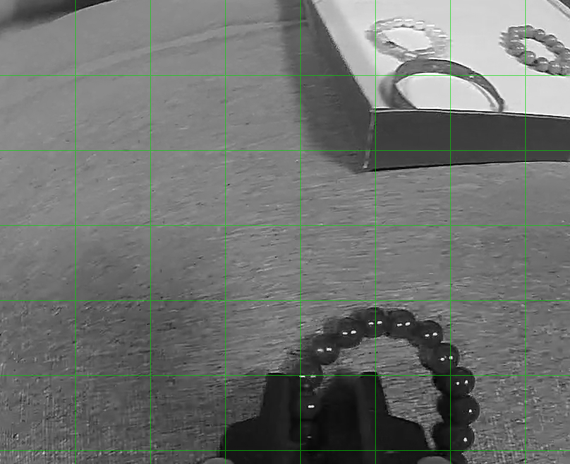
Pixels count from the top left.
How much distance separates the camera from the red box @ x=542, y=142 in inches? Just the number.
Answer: 6.9
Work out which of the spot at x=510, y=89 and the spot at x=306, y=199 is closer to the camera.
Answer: spot at x=306, y=199
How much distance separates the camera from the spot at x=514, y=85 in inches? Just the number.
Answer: 8.8
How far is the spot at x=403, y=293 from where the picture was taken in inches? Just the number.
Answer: 5.8
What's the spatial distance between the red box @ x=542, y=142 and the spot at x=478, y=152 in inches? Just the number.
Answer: 1.4
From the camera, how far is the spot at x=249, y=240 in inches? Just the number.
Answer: 6.4
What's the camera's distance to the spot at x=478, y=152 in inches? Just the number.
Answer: 7.0
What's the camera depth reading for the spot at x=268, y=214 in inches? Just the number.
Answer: 6.7
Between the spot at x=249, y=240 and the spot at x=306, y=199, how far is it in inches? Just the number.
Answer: 1.2
